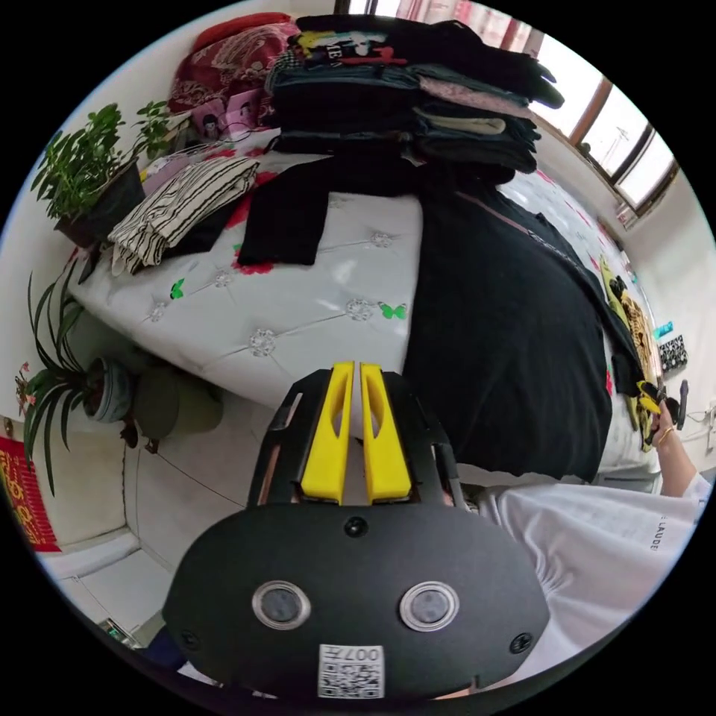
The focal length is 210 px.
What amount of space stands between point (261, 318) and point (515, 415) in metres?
0.288

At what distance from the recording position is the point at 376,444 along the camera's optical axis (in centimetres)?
7.4

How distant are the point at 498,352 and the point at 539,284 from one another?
0.183m

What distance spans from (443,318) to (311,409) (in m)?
0.181

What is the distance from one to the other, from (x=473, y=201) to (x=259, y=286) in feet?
1.342

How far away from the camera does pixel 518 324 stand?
0.222 metres

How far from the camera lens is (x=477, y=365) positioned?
0.193 m

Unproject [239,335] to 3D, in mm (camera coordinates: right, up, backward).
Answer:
(-119, 26, -188)

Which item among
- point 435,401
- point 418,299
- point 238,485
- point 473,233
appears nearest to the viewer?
point 435,401

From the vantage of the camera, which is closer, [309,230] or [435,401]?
[435,401]

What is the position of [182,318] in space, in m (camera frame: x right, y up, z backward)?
(-0.204, 0.051, -0.186)

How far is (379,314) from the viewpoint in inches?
8.31

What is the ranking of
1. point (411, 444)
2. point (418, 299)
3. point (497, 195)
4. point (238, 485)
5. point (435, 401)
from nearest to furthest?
point (411, 444) → point (435, 401) → point (418, 299) → point (497, 195) → point (238, 485)

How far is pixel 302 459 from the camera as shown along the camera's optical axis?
6.7 centimetres

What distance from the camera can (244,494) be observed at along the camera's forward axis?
0.713 m

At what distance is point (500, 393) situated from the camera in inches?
7.50

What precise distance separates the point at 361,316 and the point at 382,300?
0.033 meters

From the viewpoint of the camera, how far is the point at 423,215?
0.896ft

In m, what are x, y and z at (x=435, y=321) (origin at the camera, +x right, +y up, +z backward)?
(0.081, 0.044, -0.210)

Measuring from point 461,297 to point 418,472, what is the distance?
0.725 ft

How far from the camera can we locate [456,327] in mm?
210

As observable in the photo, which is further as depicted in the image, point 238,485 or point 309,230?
point 238,485

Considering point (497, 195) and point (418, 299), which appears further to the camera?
point (497, 195)
